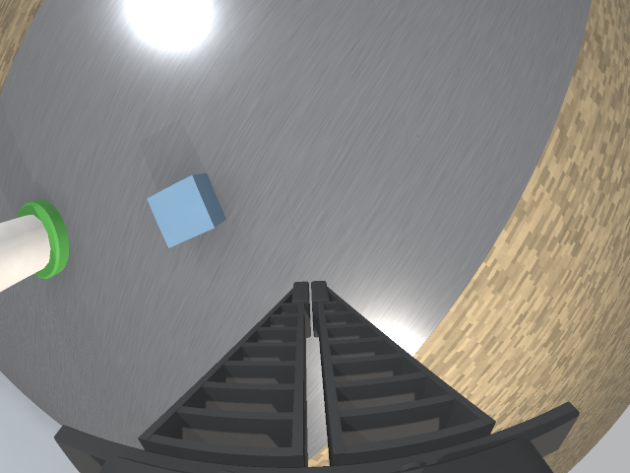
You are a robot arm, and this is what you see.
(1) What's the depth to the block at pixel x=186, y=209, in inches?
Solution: roughly 8.2 in
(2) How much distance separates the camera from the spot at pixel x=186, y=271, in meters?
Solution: roughly 0.257 m
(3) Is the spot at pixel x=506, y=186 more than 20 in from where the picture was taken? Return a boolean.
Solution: false
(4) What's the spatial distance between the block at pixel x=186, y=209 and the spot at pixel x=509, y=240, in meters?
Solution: roughly 1.134 m
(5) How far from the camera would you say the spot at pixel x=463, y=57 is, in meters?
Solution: roughly 0.218 m
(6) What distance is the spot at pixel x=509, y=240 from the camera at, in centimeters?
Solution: roughly 96.1 cm
